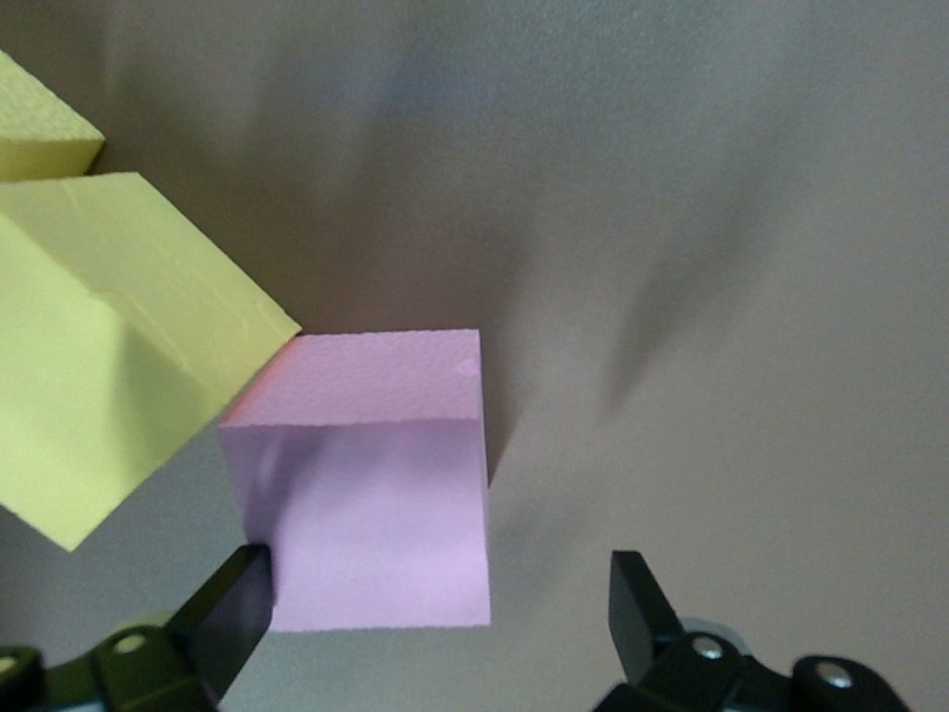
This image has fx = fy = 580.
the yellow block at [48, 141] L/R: Left.
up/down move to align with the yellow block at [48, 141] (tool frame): Up: 118 mm.
